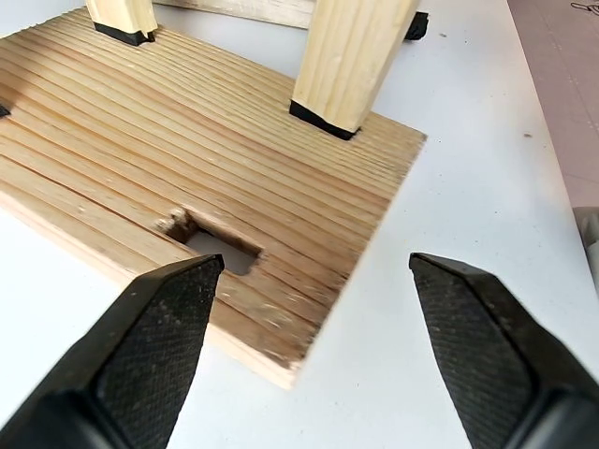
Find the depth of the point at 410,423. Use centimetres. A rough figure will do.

11 cm

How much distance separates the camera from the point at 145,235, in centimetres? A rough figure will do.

12 cm

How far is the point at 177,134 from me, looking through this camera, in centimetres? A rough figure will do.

15 cm

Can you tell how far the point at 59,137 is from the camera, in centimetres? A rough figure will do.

14 cm

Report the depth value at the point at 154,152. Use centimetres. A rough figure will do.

14 cm

